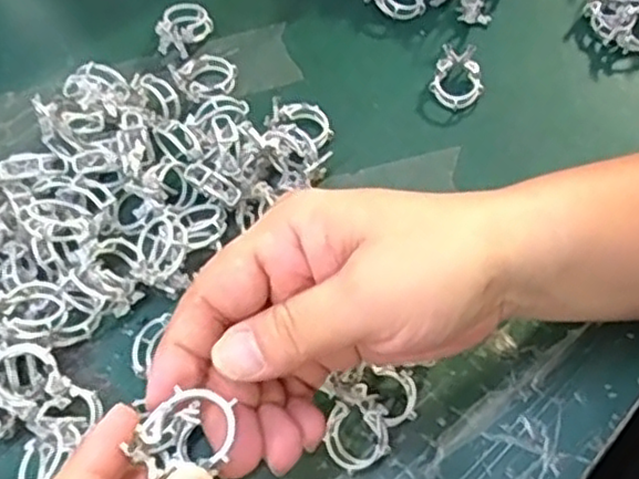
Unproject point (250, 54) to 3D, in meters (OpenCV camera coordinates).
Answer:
(-0.037, -0.102, 0.406)

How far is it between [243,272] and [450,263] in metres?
0.065

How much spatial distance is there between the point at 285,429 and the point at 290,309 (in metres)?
0.045

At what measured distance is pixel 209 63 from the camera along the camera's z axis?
1.307 feet

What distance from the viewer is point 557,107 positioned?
1.227 ft

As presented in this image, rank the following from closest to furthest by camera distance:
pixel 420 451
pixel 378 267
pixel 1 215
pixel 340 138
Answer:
pixel 378 267 < pixel 420 451 < pixel 1 215 < pixel 340 138

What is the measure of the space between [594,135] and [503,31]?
82 mm

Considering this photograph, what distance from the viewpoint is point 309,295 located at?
0.735 ft

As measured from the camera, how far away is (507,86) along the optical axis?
1.242 feet

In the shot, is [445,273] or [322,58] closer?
[445,273]

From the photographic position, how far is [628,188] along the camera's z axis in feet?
0.827

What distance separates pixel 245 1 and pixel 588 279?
10.61 inches

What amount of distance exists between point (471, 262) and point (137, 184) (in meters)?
0.178

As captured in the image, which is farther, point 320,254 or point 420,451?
point 420,451

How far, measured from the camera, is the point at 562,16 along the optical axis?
0.403 metres

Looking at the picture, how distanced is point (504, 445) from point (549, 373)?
3.8cm

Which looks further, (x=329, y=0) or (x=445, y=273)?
(x=329, y=0)

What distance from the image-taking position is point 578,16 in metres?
0.396

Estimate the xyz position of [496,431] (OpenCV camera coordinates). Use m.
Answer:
(0.074, 0.081, 0.297)

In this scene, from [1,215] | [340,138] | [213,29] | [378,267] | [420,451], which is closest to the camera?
[378,267]

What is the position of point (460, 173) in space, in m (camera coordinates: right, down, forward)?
(0.071, -0.034, 0.361)

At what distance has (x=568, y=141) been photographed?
14.37 inches

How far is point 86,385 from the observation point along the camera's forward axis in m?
0.323
